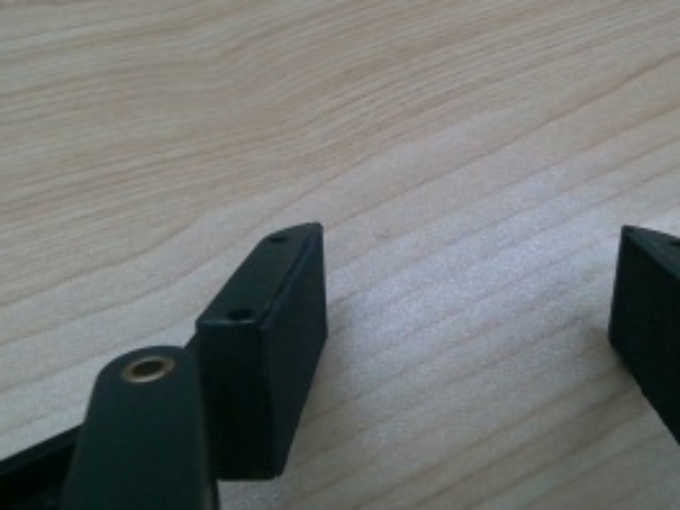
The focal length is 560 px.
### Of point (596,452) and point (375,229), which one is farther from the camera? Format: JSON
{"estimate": "point (375,229)"}

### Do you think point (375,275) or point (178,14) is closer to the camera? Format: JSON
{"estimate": "point (375,275)"}

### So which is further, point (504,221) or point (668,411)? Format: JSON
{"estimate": "point (504,221)"}

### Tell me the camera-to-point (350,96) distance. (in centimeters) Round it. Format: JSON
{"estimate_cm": 14}

